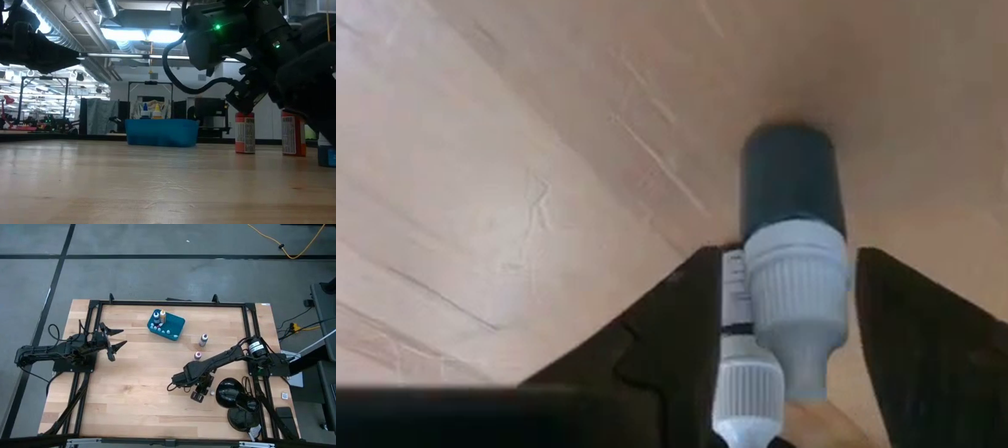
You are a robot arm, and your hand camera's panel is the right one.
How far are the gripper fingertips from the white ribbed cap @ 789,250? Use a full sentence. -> The distance separating the white ribbed cap @ 789,250 from the fingertips is 0.018m.
